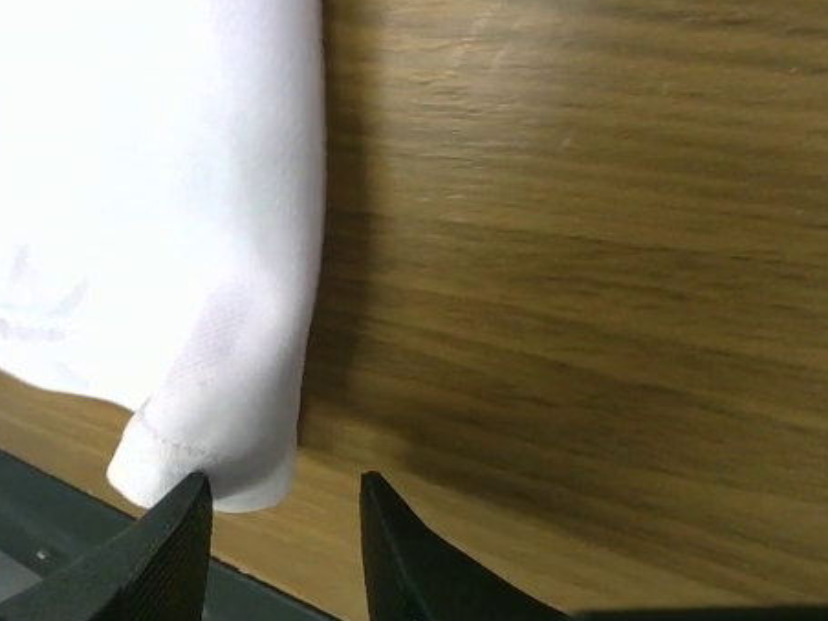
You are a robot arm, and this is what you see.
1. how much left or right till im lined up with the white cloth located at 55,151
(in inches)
left 1.8 in
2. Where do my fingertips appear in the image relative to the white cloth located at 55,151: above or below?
below
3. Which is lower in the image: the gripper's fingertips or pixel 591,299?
the gripper's fingertips
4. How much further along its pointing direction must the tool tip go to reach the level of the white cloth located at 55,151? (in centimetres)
about 5.3 cm
